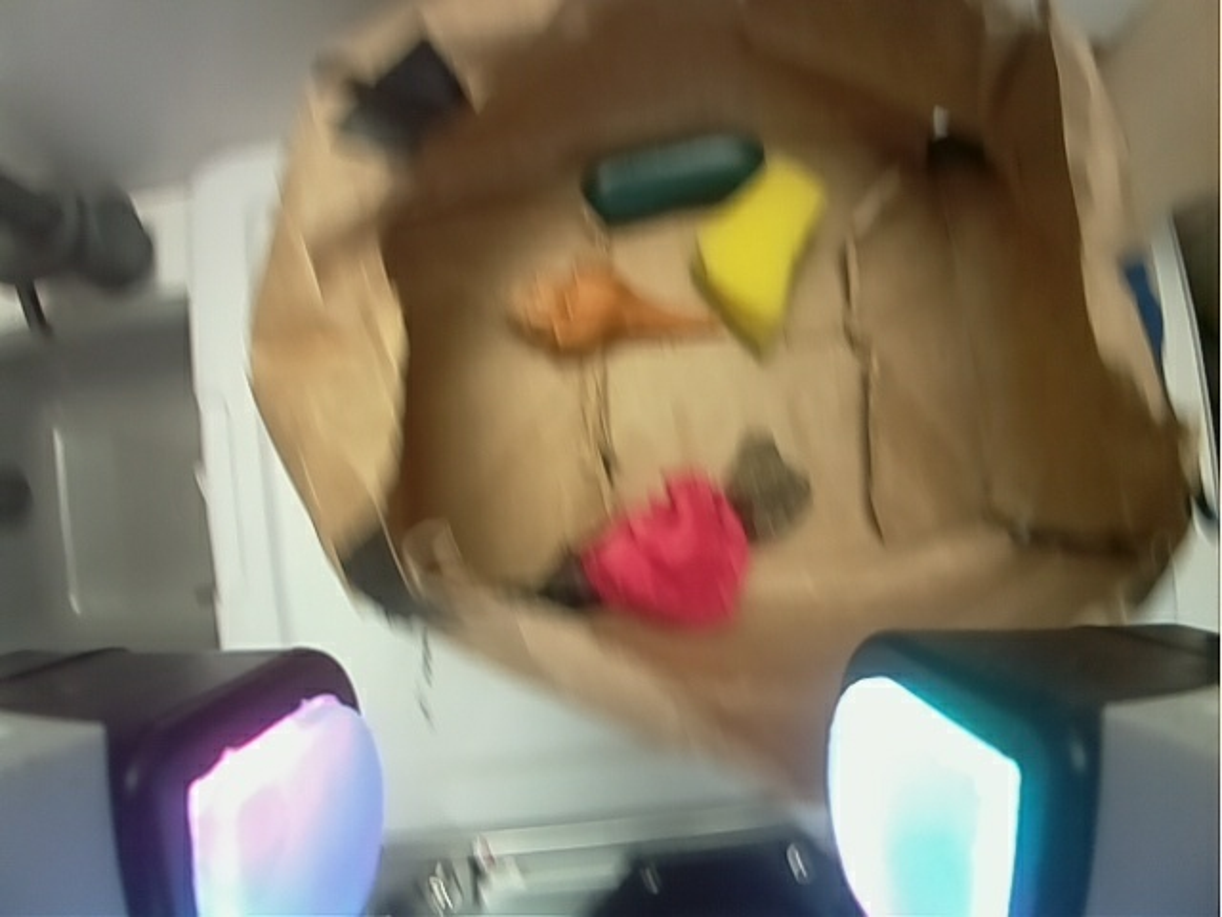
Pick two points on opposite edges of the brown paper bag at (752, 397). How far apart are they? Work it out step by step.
True size ≈ 22.8 cm
Endpoints: (258, 397), (1163, 397)
Size in pixels = 1163 − 258 = 905 px
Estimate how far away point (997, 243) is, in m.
0.243
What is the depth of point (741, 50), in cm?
22.9
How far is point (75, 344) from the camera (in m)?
0.287
